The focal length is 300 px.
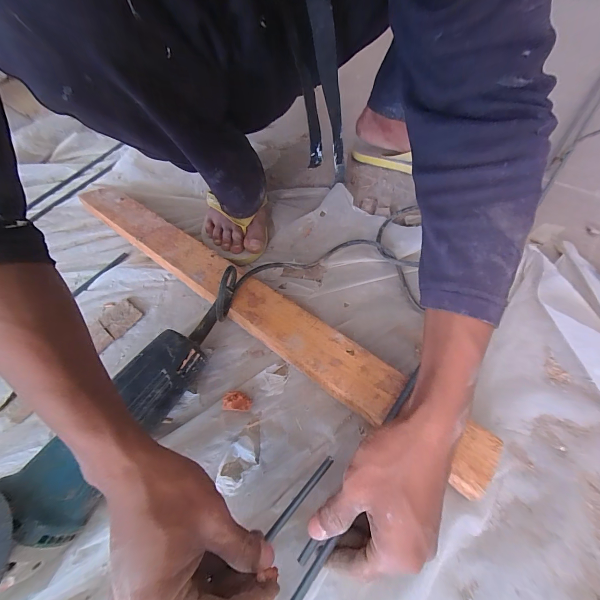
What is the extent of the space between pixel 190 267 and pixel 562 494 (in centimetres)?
44.4

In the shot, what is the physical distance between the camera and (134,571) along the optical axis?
0.521 feet

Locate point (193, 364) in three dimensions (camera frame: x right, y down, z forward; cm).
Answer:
(-10.9, 6.6, 30.9)

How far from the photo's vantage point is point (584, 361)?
1.010 ft

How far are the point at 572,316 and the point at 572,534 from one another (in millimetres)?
203

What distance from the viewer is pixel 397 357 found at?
0.35 meters

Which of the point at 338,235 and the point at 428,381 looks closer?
the point at 428,381

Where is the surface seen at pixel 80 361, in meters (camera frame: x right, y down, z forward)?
(-0.162, 0.045, 0.224)

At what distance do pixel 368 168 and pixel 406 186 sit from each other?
3.33 inches

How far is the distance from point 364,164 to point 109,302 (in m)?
0.47

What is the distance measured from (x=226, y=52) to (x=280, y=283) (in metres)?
0.24

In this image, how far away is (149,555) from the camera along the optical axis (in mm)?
162

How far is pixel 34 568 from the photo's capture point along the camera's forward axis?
229 mm

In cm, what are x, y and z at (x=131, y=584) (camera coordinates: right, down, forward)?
(-8.7, 14.6, 15.6)

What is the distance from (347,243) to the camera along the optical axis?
434 mm

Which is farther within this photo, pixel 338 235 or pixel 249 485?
pixel 338 235

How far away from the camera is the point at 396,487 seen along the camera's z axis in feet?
0.60

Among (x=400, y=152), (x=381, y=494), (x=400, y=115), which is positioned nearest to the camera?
(x=381, y=494)

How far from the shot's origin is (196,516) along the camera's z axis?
0.588ft

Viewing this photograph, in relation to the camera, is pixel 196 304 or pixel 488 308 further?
pixel 196 304

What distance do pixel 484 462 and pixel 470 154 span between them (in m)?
0.24

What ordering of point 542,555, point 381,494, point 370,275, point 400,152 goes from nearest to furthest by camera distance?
point 381,494 < point 542,555 < point 370,275 < point 400,152

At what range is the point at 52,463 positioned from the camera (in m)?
0.25
